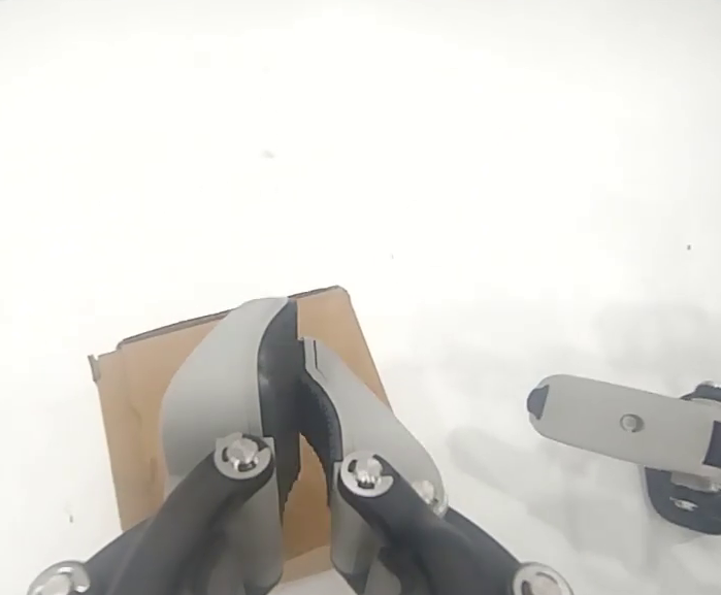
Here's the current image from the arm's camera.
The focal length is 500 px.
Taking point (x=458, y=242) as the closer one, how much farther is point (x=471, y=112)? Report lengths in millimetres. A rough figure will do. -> 54 millimeters.
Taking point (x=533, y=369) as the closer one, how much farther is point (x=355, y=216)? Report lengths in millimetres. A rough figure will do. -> 42 millimeters.
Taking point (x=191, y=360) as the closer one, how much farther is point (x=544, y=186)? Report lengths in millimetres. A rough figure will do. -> 221 millimeters.
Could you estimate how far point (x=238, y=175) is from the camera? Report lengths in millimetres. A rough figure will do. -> 305 millimeters.
